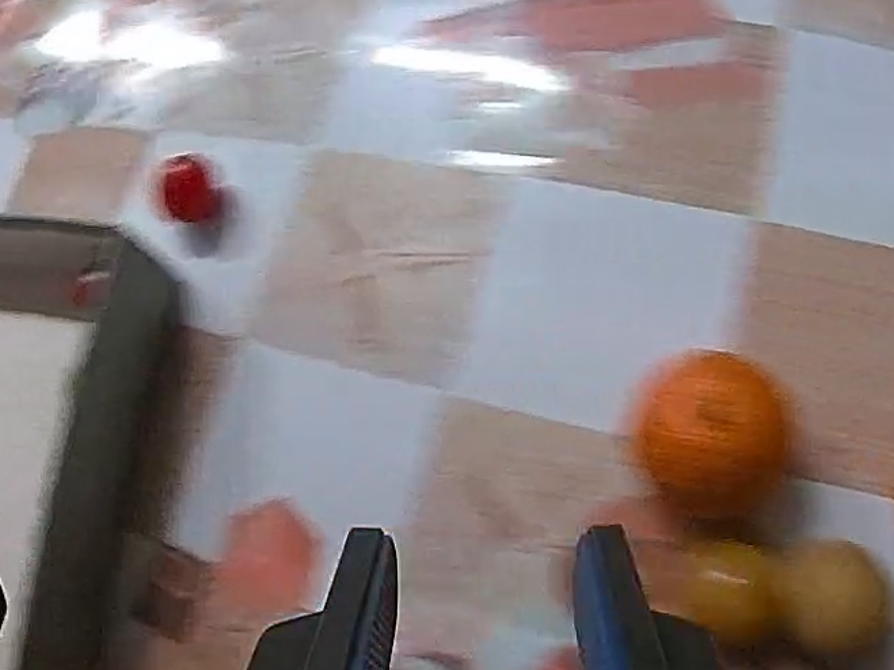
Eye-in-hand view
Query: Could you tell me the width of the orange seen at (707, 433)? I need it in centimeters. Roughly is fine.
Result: about 3 cm
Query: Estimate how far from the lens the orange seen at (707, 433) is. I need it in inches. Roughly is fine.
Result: about 6 in
